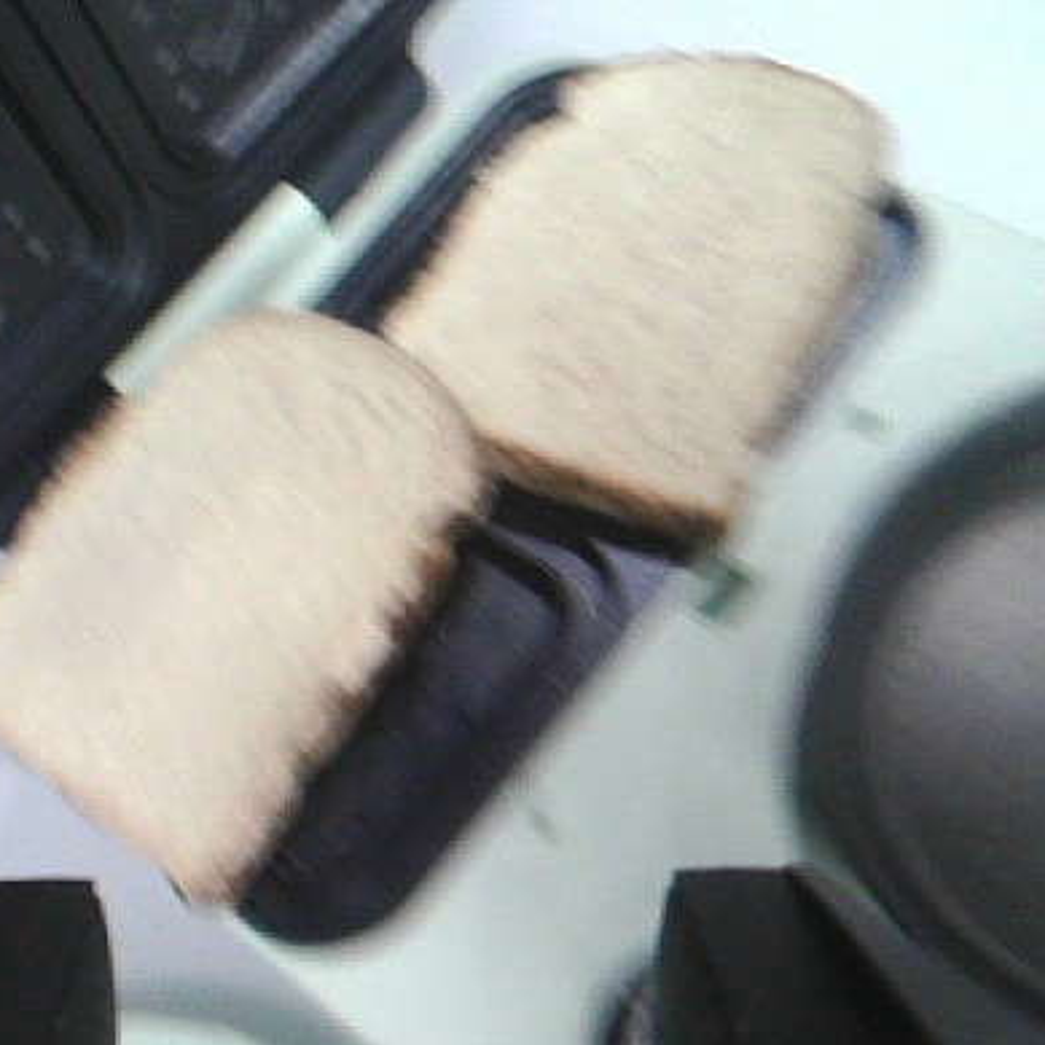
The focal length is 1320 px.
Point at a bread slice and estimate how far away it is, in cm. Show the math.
Pixel: (205, 597)
Edge pixels: (65, 790), (399, 353)
Size in the image = sqrt((399 - 65)^2 + (790 - 353)^2) = 550 px
True size ≈ 13.4 cm
Distance from the camera = focal length * true size / size in the image = 1320 * 13.4 / 550 = 32.2 cm
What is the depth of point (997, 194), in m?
0.38
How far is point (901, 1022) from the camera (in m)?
0.09
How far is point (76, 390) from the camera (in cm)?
35.5
